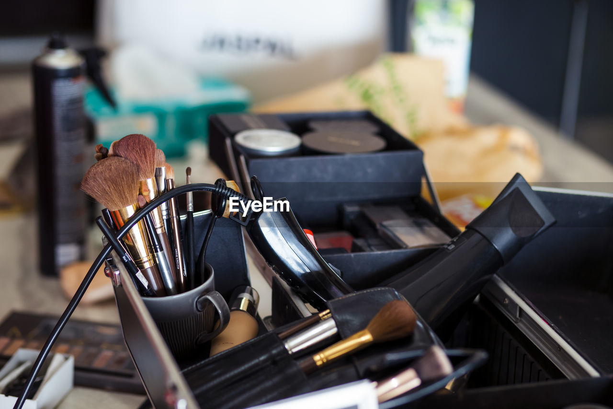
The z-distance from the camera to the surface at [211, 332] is 69.2 centimetres.
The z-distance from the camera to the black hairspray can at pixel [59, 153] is 109.9 centimetres.
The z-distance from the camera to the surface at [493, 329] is 72.6 centimetres.
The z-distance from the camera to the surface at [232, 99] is 144.0 centimetres.
